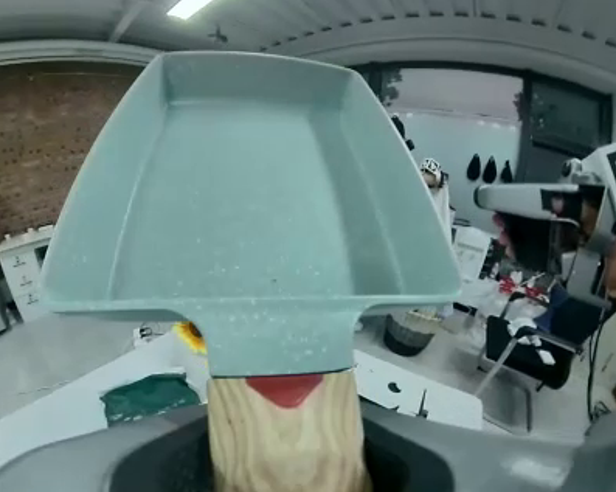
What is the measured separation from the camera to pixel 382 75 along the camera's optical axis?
8.756ft

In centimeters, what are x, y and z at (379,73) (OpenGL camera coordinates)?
(92.0, 218.9, -268.0)

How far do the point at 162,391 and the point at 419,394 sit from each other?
0.415m

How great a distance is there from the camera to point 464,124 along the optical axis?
2.315m

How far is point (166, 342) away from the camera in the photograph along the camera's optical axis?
45.6 cm

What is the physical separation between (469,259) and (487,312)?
1.613 ft

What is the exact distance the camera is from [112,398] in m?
0.245

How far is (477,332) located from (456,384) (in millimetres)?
795

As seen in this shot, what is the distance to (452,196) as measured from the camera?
2.510 m

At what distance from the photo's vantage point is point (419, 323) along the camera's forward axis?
1419 millimetres

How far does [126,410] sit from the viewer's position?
0.241 meters

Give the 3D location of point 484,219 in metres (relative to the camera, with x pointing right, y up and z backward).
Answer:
(1.949, 0.343, -2.335)

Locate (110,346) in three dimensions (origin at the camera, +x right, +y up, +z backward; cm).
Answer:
(-144.6, -70.2, -127.4)

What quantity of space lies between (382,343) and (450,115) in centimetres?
257.3

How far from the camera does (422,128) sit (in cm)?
259.8

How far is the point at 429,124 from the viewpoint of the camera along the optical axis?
2.547 m

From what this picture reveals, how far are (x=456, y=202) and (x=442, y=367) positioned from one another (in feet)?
6.050
